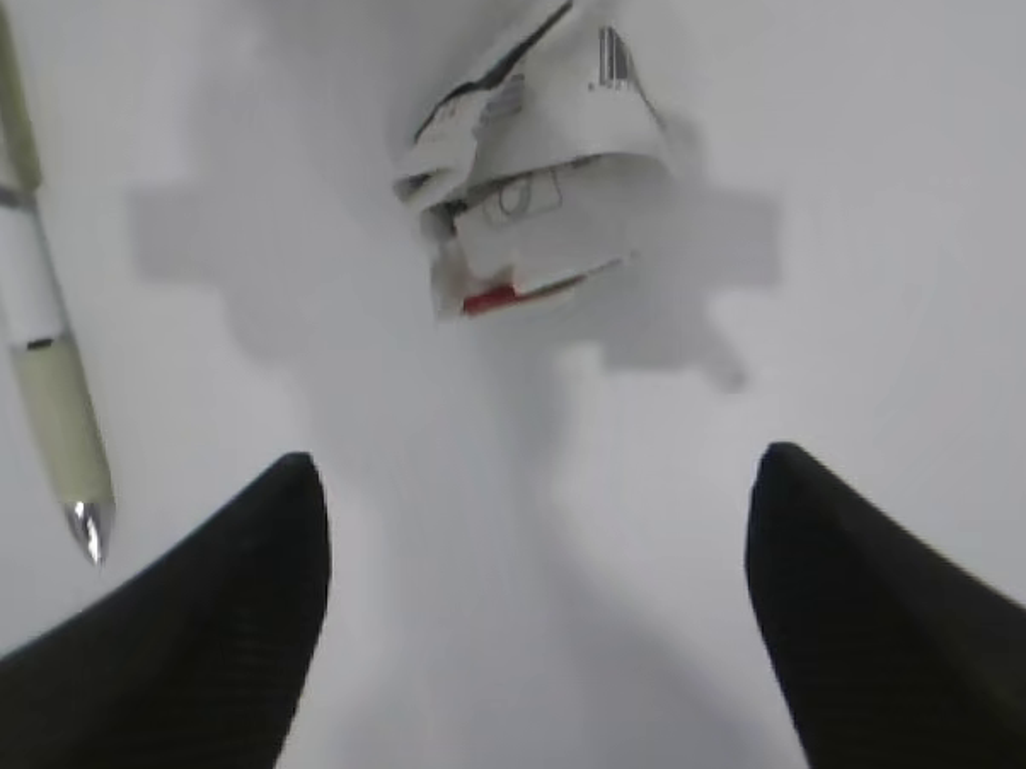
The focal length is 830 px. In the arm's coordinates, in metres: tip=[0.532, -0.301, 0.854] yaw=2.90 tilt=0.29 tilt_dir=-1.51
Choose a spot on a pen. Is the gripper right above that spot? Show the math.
Pen: pixel (51, 379)
Where the gripper would land: (562, 398)
Gap right in the image ≈ -0.114 m
Gap up in the image ≈ 0.005 m
Image right, in the arm's axes = (cos(yaw), sin(yaw)) = (cos(2.90), sin(2.90)) = (-0.971, 0.239)
Image up, in the arm's axes = (-sin(yaw), cos(yaw)) = (-0.239, -0.971)
Move = gap right × image right + gap up × image up = -0.114 × (-0.971, 0.239) + 0.005 × (-0.239, -0.971) = (0.109, -0.032) m
Goal = tip + move = (0.532, -0.301) + (0.109, -0.032) = (0.641, -0.333) m
Distance to move = √(0.109² + (-0.032)²) = 0.114 m
Lined up (within 0.02 m)? 0.114 ≥ 0.02, so no
